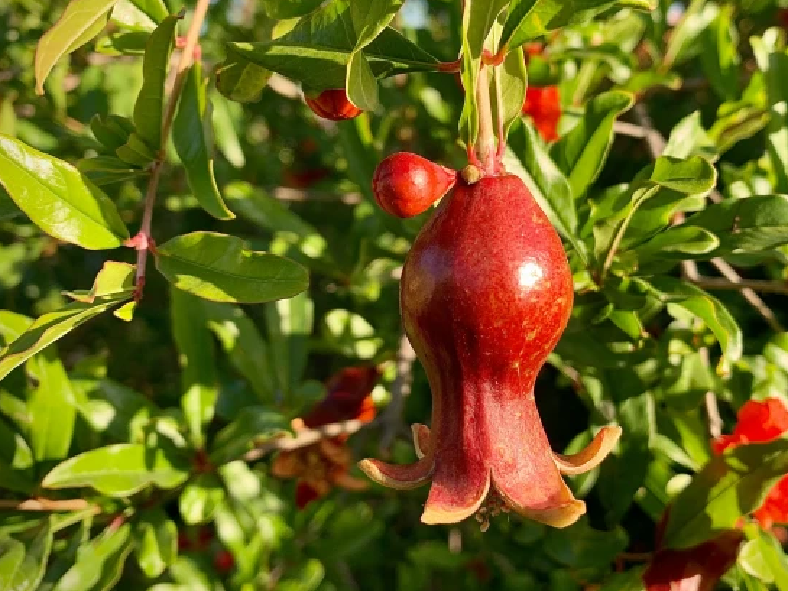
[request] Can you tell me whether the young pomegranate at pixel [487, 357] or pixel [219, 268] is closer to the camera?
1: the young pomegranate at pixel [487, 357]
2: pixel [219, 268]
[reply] 1
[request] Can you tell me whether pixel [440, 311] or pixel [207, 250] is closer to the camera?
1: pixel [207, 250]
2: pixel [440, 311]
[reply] 2
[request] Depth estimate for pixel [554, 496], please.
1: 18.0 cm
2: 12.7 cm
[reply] 1
